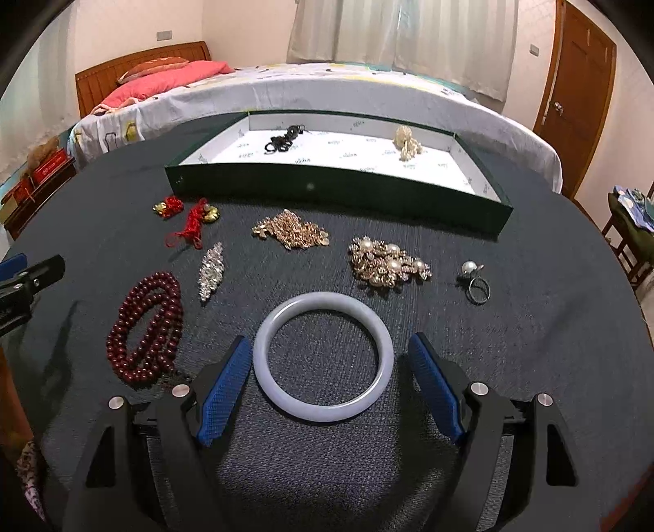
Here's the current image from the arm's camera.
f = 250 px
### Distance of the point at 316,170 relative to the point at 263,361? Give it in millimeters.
They're about 142 mm apart.

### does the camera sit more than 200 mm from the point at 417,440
no

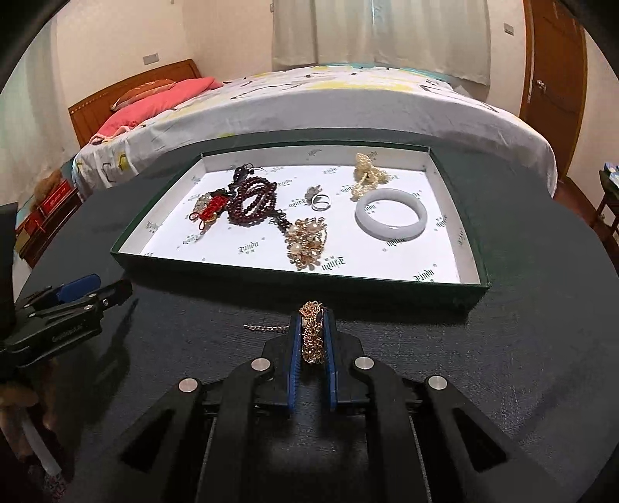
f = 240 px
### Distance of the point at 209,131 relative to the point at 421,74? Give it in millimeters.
They're about 1577 mm apart.

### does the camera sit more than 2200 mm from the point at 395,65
no

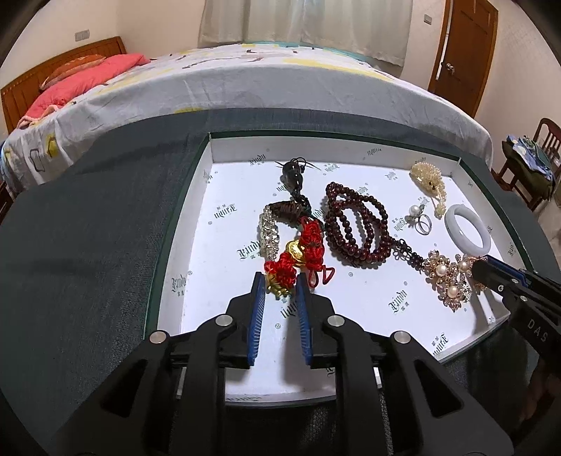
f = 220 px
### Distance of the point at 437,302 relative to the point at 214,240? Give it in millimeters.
They're about 175 mm apart.

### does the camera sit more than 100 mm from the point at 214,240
yes

